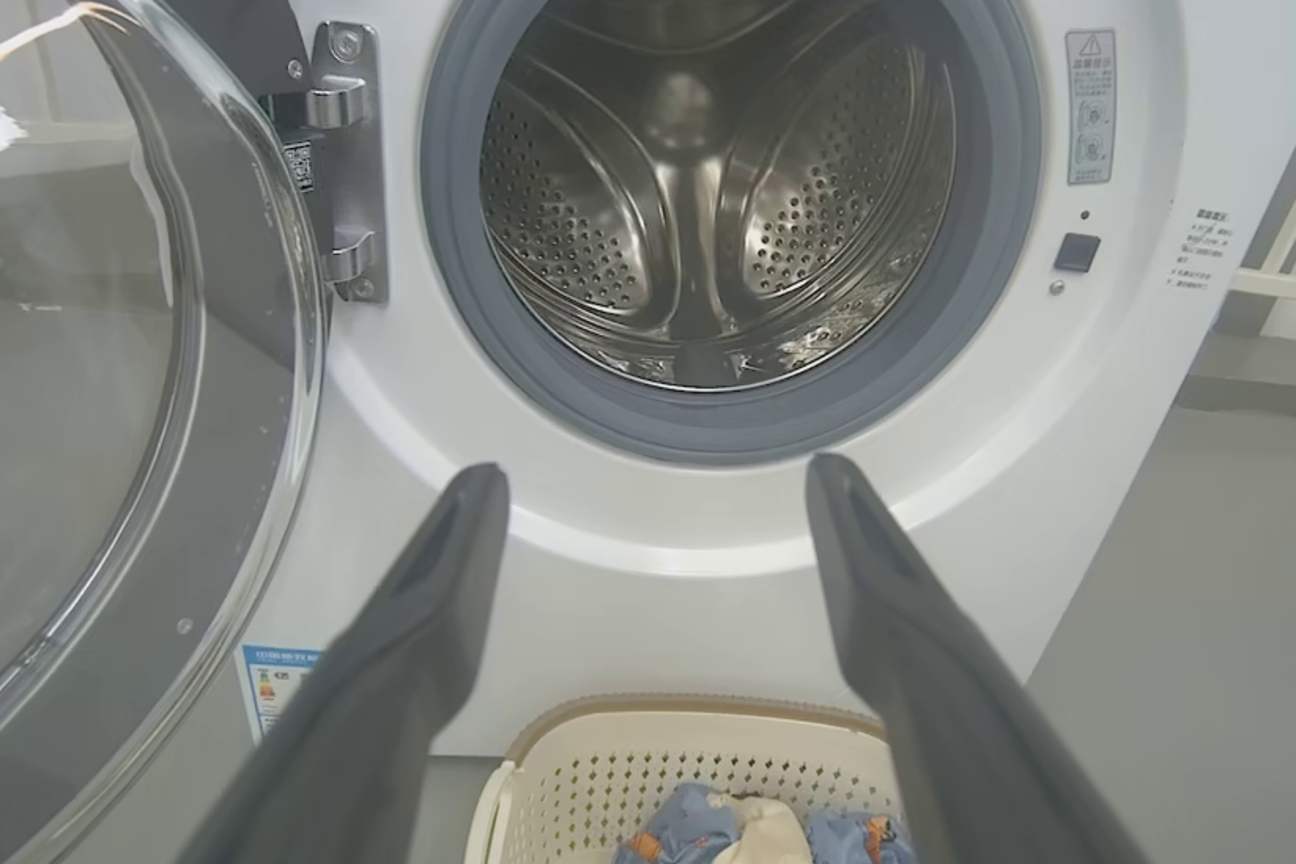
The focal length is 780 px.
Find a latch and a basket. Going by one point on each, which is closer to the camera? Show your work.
Latch: pixel (325, 117), depth ≈ 33.0 cm
Basket: pixel (611, 749), depth ≈ 50.9 cm
Comparison: 33.0 < 50.9
Closer: latch
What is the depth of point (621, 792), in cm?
52.2
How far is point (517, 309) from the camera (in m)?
0.414
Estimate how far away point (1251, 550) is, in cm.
94.2
